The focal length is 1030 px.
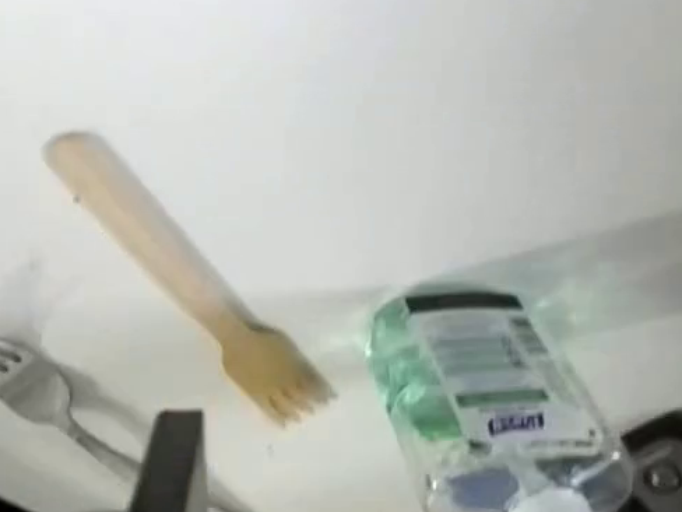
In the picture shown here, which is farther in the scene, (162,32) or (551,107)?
(551,107)

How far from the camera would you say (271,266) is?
38.7cm

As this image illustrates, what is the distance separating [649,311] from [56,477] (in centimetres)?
25.9

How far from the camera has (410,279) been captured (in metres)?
0.404

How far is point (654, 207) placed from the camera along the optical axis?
0.409 meters

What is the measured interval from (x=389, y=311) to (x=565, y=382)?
2.95 inches

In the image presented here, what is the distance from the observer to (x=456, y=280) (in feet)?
1.339

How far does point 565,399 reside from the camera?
1.154ft

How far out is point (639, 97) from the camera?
0.381m

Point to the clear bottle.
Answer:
(474,410)

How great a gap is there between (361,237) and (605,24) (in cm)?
11.3

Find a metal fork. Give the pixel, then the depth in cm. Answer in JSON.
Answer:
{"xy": [34, 389], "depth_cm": 39.3}

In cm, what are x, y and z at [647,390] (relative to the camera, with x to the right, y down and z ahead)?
(13.7, 6.1, 46.3)

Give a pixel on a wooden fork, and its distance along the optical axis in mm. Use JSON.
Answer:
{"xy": [175, 255], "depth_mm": 376}

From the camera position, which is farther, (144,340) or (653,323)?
(653,323)

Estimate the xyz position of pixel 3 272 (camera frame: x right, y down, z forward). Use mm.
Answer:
(-122, 6, 365)

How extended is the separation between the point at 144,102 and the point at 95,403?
0.130 metres

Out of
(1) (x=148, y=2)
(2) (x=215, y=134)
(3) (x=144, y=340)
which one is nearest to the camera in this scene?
(1) (x=148, y=2)

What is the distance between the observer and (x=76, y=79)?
33.4cm

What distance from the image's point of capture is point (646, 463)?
458 mm
